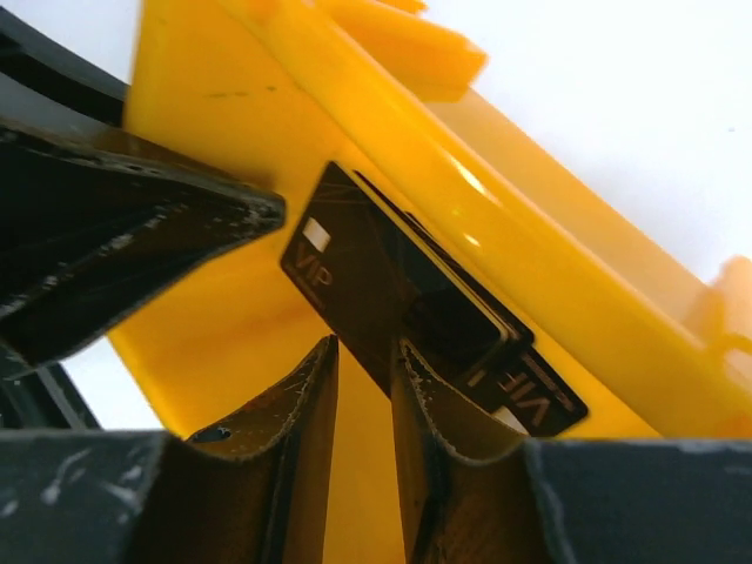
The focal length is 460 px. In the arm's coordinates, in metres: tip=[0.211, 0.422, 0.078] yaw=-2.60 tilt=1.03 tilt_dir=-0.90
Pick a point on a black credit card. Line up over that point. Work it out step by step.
Black credit card: pixel (380, 288)
Where the gripper would land: (368, 347)
Error right in the picture ≈ 0.006 m
Error up in the picture ≈ 0.019 m
Picture right, in the arm's axes = (cos(yaw), sin(yaw)) = (cos(-2.60), sin(-2.60)) = (-0.857, -0.516)
Picture up, in the arm's axes = (-sin(yaw), cos(yaw)) = (0.516, -0.857)
Move = error right × picture right + error up × picture up = 0.006 × (-0.857, -0.516) + 0.019 × (0.516, -0.857) = (0.005, -0.019) m
Goal = tip + move = (0.211, 0.422) + (0.005, -0.019) = (0.216, 0.403) m
Distance to move = √(0.005² + (-0.019)²) = 0.01965 m
Already lined up (within 0.02 m)? 0.01965 < 0.02, so yes
